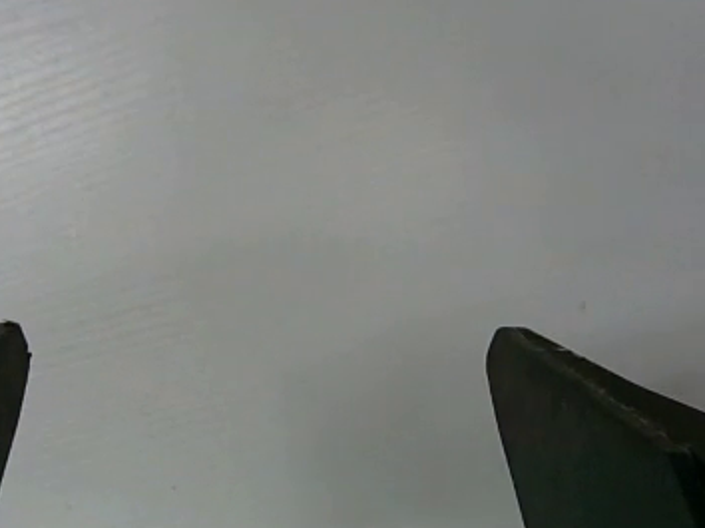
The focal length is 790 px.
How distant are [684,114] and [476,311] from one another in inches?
4.16

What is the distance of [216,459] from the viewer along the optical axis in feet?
0.982

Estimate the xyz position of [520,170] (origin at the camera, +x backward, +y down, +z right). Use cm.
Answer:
(-30.2, -3.5, 6.2)

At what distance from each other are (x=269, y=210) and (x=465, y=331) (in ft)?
0.283

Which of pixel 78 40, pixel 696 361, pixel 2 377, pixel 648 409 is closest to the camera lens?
pixel 648 409

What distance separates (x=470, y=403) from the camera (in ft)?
1.001

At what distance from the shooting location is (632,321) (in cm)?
30.8

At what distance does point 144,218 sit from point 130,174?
1.8 centimetres

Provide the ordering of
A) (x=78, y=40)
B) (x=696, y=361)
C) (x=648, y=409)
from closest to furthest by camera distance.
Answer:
1. (x=648, y=409)
2. (x=78, y=40)
3. (x=696, y=361)

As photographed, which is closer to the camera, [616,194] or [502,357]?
[502,357]

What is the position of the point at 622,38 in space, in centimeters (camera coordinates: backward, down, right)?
(-30.2, -8.4, 9.9)

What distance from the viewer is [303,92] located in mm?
295

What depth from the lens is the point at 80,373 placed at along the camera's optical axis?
0.294 metres

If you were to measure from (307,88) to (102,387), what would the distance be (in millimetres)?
139

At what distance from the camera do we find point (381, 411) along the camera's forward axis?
0.994ft

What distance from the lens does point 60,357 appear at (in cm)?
29.3

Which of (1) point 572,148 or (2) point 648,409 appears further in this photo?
(1) point 572,148

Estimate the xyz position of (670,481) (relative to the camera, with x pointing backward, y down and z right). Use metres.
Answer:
(-0.089, 0.023, 0.033)

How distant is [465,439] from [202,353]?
104 mm

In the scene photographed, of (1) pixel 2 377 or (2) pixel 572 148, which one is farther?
(2) pixel 572 148

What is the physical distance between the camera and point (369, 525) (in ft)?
1.000

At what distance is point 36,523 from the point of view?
0.296 m

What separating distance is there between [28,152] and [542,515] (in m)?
0.236
